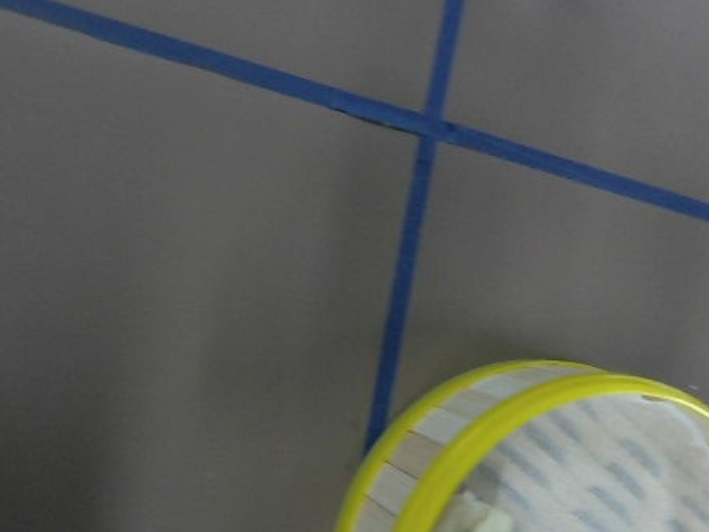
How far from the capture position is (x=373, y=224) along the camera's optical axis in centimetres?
35.0

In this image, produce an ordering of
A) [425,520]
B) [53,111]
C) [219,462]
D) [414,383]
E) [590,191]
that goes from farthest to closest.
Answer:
[590,191] > [414,383] > [219,462] > [53,111] > [425,520]

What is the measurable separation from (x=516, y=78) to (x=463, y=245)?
89mm

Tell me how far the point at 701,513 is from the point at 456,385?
0.408 ft

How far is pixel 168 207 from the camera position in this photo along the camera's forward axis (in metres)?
0.316

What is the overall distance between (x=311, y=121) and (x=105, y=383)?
0.148 meters

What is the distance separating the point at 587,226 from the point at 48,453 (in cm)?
28.5

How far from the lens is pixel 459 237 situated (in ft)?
1.204

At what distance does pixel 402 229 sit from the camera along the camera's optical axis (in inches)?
14.01

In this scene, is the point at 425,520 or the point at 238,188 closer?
the point at 425,520

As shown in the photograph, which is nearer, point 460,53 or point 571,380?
point 571,380

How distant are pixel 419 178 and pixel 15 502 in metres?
0.231

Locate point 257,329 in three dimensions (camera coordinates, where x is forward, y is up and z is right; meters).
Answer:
(0.329, -0.029, -0.044)

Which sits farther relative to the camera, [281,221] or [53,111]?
[281,221]

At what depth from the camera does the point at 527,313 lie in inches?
14.94

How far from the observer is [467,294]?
367 millimetres

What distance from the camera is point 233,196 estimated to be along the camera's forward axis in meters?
0.326

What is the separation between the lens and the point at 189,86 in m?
0.320

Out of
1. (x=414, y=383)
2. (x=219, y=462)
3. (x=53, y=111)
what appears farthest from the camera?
(x=414, y=383)

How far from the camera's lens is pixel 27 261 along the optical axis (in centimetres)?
29.4

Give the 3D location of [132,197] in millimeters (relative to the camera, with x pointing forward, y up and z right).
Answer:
(310, 29, -94)

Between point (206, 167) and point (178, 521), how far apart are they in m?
0.156

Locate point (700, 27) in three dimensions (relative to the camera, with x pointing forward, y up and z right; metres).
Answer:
(0.425, 0.131, 0.190)
